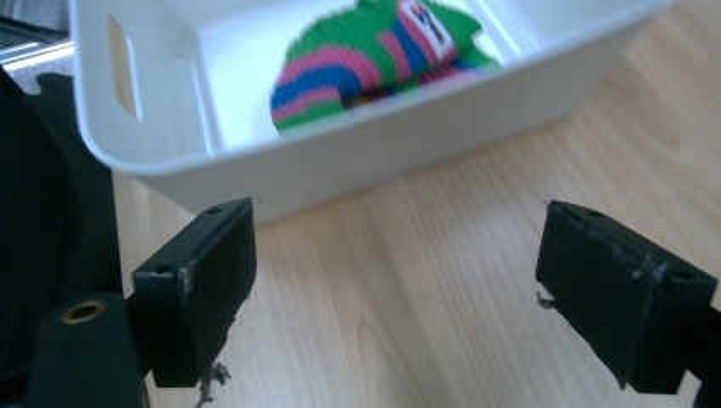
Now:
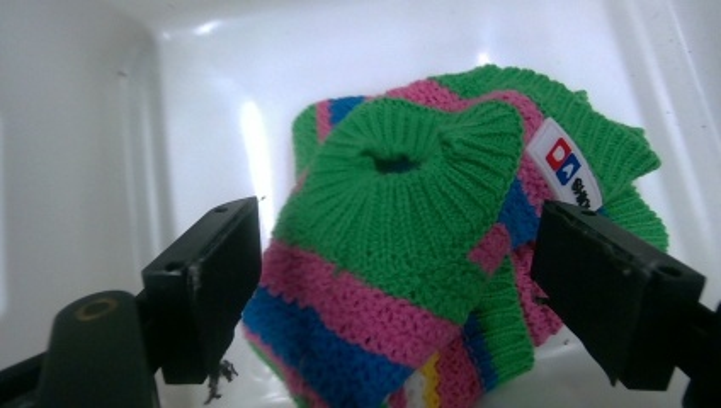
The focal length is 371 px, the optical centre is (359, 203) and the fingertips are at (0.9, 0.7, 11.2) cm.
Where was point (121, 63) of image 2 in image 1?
[179, 48]
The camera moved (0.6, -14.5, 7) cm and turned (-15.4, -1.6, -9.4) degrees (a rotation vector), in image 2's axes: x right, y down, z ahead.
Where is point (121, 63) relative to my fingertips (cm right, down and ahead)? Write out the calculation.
Same point in image 1: (179, 48)
Lens distortion: small
With the camera's turn undone = (179, 48) rotated by (15.4, 1.6, 9.4) degrees = (201, -118)
Disparity in y = -118 - 63 = -181 px
Pixels from centre = -118 - 203 = -321 px
Depth = (focal length * move down - pixels from centre * move ahead) / disparity = (371 * (-14.5) - (-321) * 7) / (-181) = (-5379.5 - (-2247)) / (-181) = -3132.5 / (-181) = 17.3 cm
Right of the camera = (x - centre x) * depth / focal length = (121 - 359) * 17.3 / 371 = -11.1 cm
Down from the camera = (y - centre y) * depth / focal length = (63 - 203) * 17.3 / 371 = -6.5 cm
Offset = (right, down, depth) - fingertips = (-11.1, -6.5, 17.3) - (0.9, 0.7, 11.2) = (-12.0, -7.2, 6.1) cm
If I closed now, would that point be between the fingertips? no
